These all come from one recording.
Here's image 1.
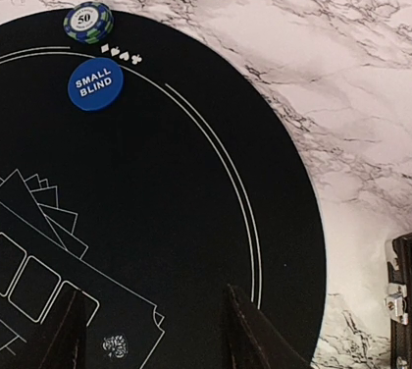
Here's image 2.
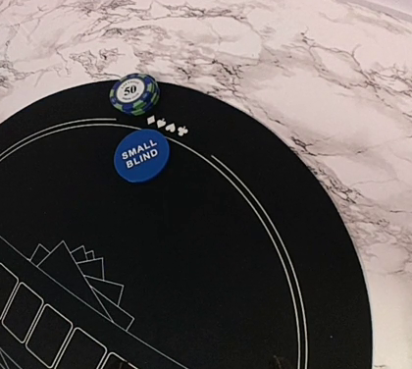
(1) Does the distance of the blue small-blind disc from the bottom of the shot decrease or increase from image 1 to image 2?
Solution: decrease
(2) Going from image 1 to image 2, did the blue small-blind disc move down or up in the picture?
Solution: down
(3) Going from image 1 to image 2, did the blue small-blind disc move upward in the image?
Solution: no
